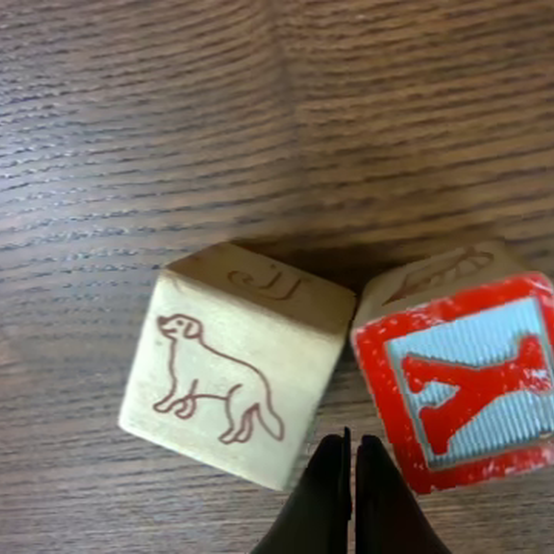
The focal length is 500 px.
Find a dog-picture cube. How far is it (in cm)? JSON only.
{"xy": [242, 339], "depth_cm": 7.6}
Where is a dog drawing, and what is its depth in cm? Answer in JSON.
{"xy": [197, 362], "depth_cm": 7.7}
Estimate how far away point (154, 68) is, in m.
0.10
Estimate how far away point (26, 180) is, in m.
0.10
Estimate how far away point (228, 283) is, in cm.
7.9
